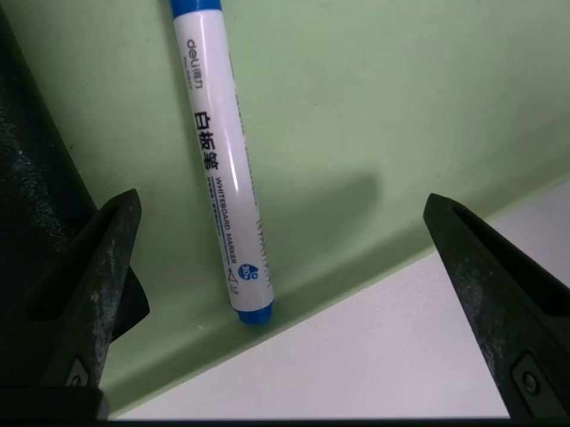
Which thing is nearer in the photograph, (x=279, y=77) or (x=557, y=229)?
(x=279, y=77)

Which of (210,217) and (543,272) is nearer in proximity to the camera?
(543,272)

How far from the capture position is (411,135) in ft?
0.49

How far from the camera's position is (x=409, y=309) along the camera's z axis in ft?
0.57

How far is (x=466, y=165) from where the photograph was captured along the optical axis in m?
0.16

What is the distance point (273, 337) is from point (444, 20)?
138 mm

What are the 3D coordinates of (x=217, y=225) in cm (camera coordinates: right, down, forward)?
(-2.3, 0.4, 12.9)

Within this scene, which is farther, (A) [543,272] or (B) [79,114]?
(B) [79,114]

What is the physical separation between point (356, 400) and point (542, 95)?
0.15m

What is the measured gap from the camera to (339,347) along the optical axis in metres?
0.17

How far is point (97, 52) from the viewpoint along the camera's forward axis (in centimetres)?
12.1

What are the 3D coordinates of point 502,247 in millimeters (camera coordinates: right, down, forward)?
(54, 8, 99)

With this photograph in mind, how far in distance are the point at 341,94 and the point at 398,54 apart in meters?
0.02

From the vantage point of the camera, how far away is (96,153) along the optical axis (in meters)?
0.13

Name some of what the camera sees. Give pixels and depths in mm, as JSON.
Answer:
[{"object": "green tray", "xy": [406, 89], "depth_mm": 143}, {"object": "white whiteboard marker", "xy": [228, 177], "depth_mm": 122}]

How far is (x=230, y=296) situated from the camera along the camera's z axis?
0.454 ft

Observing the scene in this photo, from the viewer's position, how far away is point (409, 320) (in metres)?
0.17
